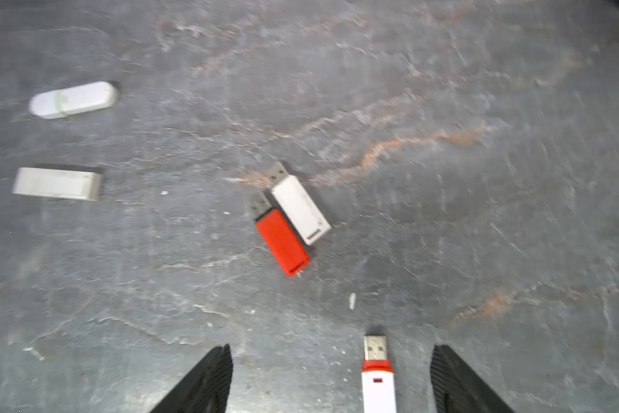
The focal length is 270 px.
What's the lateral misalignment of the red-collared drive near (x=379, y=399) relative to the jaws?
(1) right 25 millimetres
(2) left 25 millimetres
(1)
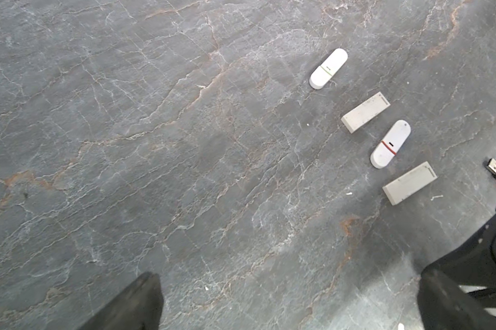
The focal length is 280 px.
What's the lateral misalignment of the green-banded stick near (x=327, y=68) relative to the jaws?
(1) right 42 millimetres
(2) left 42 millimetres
(1)
